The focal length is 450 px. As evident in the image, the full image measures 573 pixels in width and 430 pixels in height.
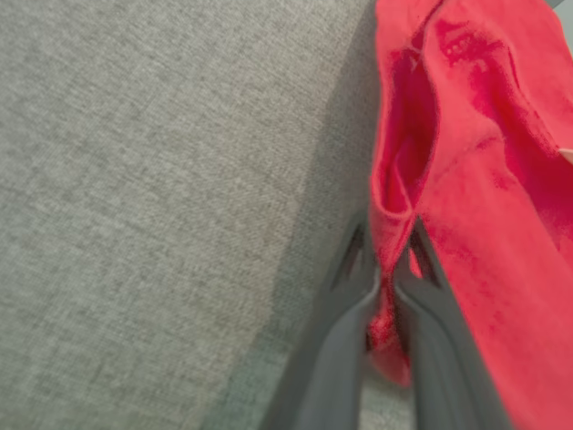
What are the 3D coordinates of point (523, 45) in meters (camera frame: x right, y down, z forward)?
(0.118, -0.086, 0.202)

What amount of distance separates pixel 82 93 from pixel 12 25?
22mm

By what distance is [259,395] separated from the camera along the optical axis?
107 mm

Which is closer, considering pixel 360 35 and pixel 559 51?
pixel 360 35

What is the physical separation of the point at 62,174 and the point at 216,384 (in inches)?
2.27

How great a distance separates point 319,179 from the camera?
13.4cm

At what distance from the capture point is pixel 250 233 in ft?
0.391

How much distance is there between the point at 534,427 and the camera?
12.7 centimetres

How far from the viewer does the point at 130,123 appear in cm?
11.7

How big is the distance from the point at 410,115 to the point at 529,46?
12.9 centimetres

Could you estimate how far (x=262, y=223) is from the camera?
4.79 inches

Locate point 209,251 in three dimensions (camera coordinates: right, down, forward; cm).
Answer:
(-1.8, 0.9, 11.4)

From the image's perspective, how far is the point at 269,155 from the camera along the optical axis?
13.0cm

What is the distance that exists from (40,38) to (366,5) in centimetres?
11.8

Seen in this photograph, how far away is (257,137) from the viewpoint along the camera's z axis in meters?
0.130

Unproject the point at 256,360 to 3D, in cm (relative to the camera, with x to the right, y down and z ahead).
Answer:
(-0.7, 3.4, 10.9)

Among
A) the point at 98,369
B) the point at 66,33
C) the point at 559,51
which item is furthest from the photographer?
the point at 559,51

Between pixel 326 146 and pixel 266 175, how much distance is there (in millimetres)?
24

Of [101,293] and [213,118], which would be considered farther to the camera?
[213,118]

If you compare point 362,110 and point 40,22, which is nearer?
point 40,22

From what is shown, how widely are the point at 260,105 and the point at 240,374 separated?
0.246 ft

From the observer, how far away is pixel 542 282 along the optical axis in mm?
140

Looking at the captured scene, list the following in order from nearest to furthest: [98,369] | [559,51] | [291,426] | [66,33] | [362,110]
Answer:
[291,426]
[98,369]
[66,33]
[362,110]
[559,51]
